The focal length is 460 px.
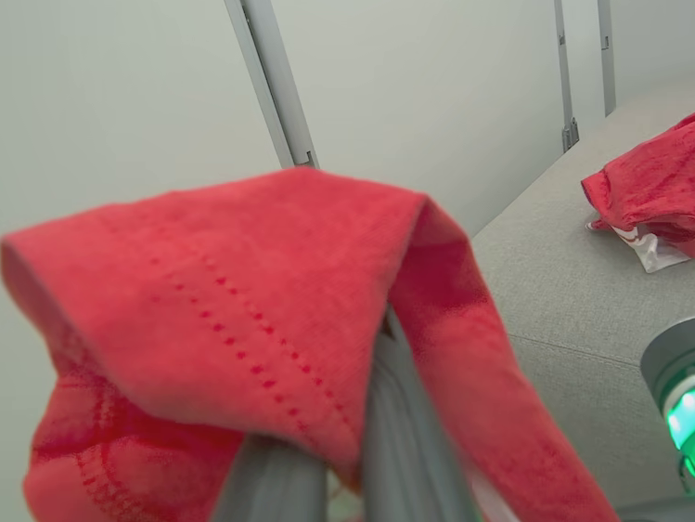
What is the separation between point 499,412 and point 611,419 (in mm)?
383

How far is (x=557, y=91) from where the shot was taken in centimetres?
141.3

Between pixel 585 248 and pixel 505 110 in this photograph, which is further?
pixel 505 110

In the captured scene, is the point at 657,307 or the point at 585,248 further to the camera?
the point at 585,248

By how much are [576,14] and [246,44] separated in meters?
1.107

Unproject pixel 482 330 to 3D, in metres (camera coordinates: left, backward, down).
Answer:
(-0.029, -0.098, 0.015)

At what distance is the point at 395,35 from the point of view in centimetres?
85.5

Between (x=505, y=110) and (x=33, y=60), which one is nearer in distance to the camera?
(x=33, y=60)

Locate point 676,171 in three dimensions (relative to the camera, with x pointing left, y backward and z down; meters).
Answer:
(-0.315, -0.417, -0.085)

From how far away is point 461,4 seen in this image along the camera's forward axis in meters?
0.994

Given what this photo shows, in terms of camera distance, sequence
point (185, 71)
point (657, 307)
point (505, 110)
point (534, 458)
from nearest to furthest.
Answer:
1. point (534, 458)
2. point (657, 307)
3. point (185, 71)
4. point (505, 110)

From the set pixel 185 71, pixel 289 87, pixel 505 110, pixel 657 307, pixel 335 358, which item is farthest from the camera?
pixel 505 110

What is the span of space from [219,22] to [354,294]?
0.656m

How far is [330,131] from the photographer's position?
2.556 ft

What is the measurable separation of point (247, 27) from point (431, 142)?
489 mm

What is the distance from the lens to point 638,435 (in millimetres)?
386

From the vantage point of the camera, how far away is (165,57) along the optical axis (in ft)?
1.852

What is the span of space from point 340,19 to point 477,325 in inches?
30.84

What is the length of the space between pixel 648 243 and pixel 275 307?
0.485 m

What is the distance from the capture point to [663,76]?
1142 millimetres

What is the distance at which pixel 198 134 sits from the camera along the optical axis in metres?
0.610

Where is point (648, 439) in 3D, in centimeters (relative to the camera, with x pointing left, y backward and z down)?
(-25.5, -38.1, 15.2)

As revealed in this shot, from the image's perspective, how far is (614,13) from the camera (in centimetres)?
116.3
